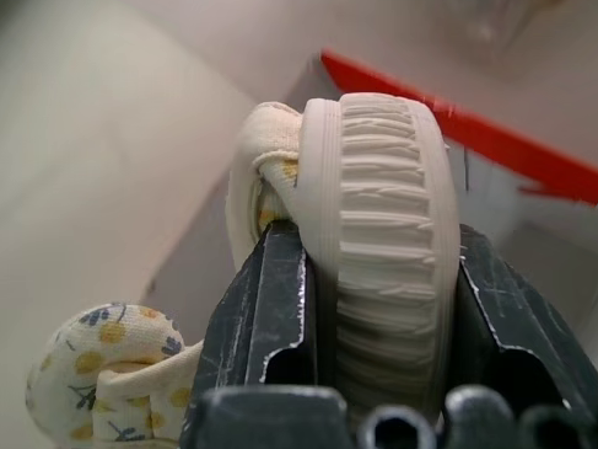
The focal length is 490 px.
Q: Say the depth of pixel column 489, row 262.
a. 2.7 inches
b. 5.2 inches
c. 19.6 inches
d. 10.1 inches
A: a
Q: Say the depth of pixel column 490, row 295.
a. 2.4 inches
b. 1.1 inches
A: a
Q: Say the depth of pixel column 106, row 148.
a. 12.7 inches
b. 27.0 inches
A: a
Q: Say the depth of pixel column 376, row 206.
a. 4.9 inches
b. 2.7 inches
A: b
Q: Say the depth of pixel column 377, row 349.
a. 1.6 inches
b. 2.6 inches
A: b
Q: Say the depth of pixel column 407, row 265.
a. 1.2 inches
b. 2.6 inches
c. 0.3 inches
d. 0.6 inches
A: b
